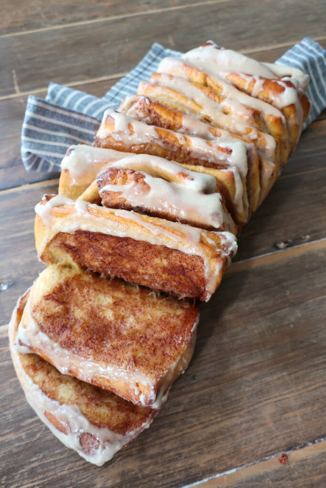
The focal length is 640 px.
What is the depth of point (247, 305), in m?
0.406
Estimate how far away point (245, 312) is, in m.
0.403
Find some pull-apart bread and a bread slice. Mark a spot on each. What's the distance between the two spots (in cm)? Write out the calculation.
Pull-apart bread: pixel (147, 241), depth ≈ 33.9 cm
Bread slice: pixel (133, 246), depth ≈ 34.8 cm
Difference across the image ≈ 0.8 cm
Depth difference = 34.8 - 33.9 = 0.9 cm
Total distance = √(difference across the image² + depth difference²) = √(0.8² + 0.9²) = 1.2 cm
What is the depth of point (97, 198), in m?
0.362
